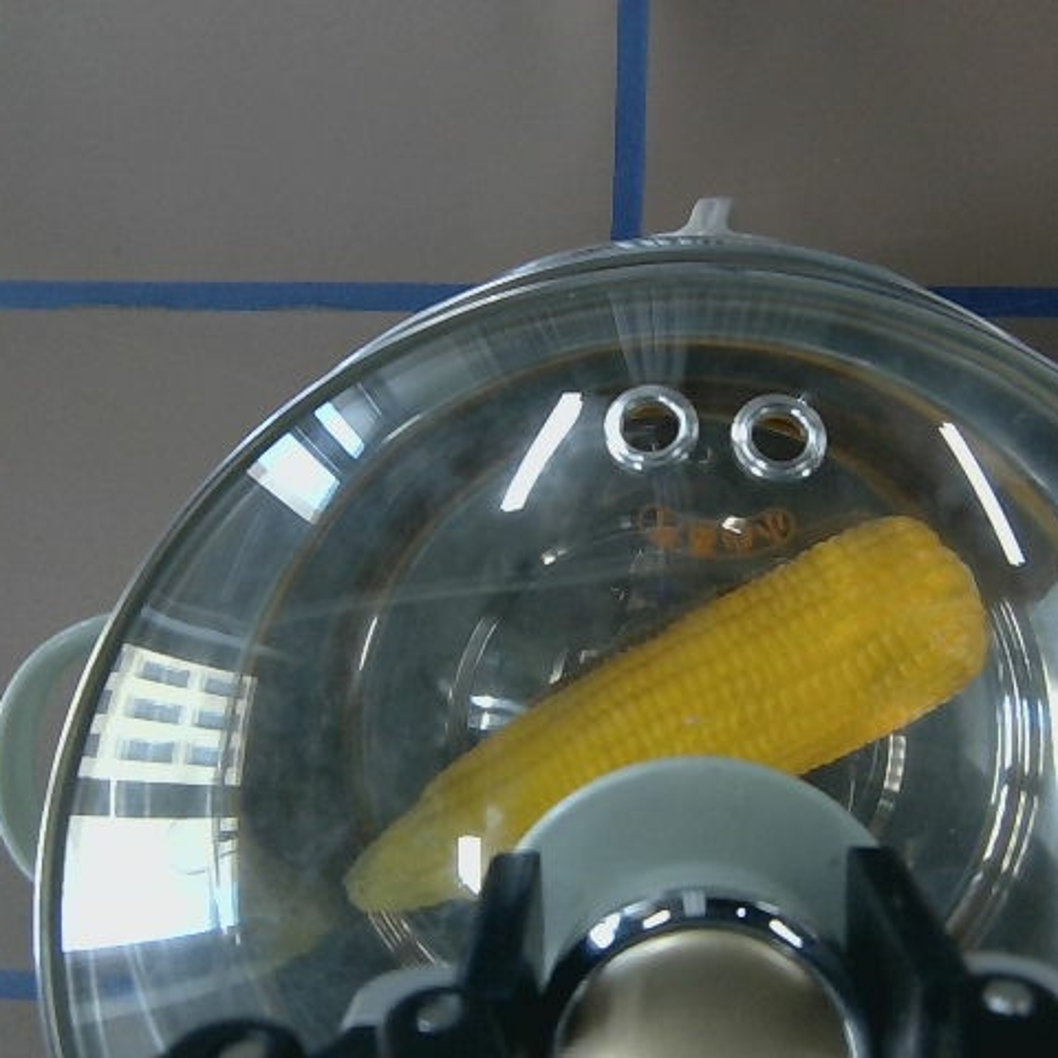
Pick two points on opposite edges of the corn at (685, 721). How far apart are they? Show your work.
Actual size ≈ 17.0 cm
Opposite edges: (349, 890), (970, 580)
Size in the image = √((970 - 349)² + (890 - 580)²) = 694 px
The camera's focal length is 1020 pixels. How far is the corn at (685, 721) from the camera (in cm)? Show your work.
Distance from the camera = focal length × actual size / size in the image = 1020 × 17.0 / 694 = 25.0 cm
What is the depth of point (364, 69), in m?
0.343
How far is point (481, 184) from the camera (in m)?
0.342
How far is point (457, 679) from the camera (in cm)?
27.2
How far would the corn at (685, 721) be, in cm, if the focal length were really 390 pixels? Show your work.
Distance from the camera = focal length × actual size / size in the image = 390 × 17.0 / 694 = 9.6 cm
